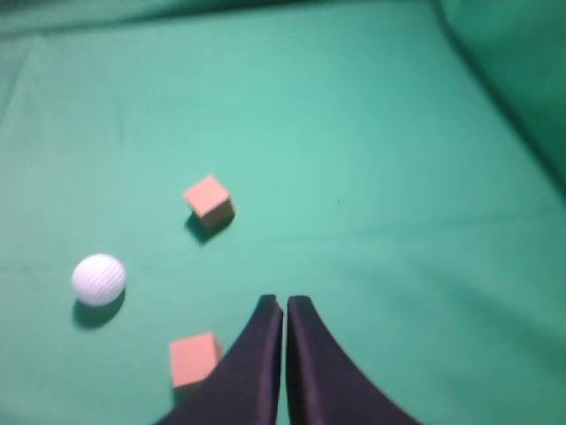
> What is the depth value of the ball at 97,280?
334 millimeters
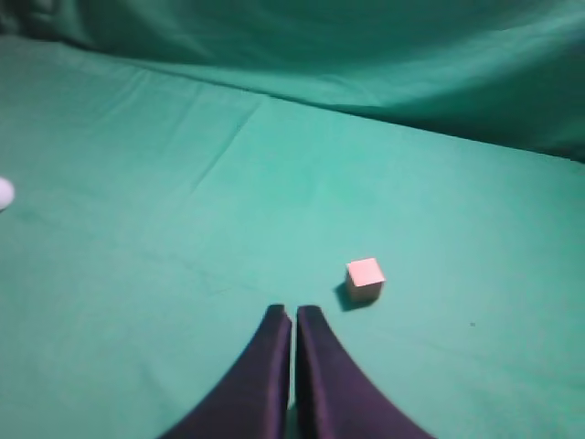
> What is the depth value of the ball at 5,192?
563 millimeters
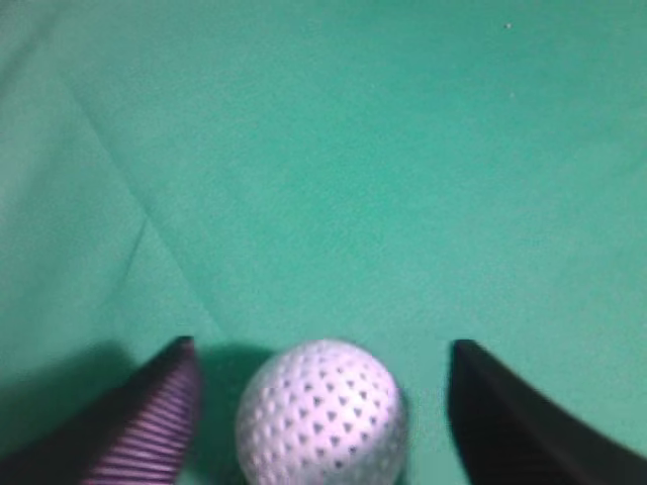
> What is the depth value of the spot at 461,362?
105 millimeters
